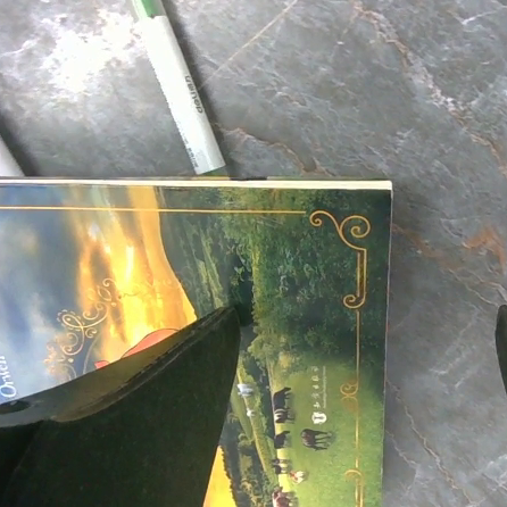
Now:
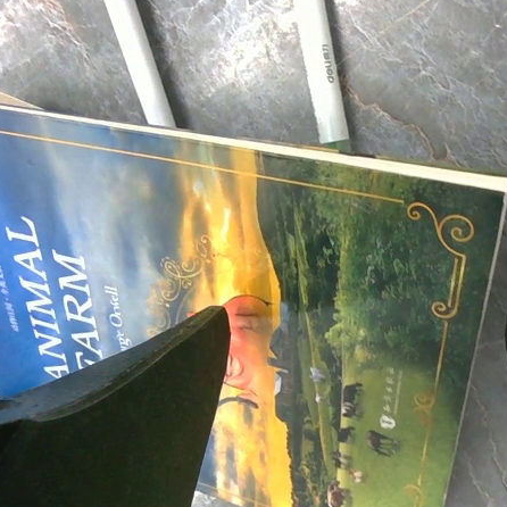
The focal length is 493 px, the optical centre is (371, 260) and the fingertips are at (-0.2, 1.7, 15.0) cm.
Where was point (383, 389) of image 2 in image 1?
[311, 387]
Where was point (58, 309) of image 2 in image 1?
out of view
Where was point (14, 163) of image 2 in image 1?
out of view
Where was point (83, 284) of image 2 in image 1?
out of view
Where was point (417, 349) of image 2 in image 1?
[336, 342]
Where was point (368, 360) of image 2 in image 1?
[293, 364]
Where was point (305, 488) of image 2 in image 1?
[249, 503]
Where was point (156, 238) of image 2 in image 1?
[48, 292]
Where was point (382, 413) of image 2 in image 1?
[313, 410]
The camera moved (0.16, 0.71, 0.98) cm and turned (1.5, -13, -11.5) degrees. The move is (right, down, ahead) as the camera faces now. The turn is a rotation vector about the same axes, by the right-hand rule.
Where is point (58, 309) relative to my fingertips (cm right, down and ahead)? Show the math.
In image 1: out of view, so can't triangulate
Estimated depth ≈ 18.0 cm
Right of the camera ≈ -11.6 cm
Down from the camera ≈ 1.8 cm
Offset = (right, down, depth) - fingertips = (-11.6, 1.8, 18.0) - (-0.2, 1.7, 15.0) = (-11.4, 0.1, 3.0) cm
Between the fingers? no
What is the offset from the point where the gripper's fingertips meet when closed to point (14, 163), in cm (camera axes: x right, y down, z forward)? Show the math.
In image 1: out of view, so can't triangulate
Estimated depth ≈ 15.8 cm
Right of the camera ≈ -11.6 cm
Down from the camera ≈ -3.2 cm
Offset = (right, down, depth) - fingertips = (-11.6, -3.2, 15.8) - (-0.2, 1.7, 15.0) = (-11.4, -4.9, 0.8) cm
Between the fingers? no
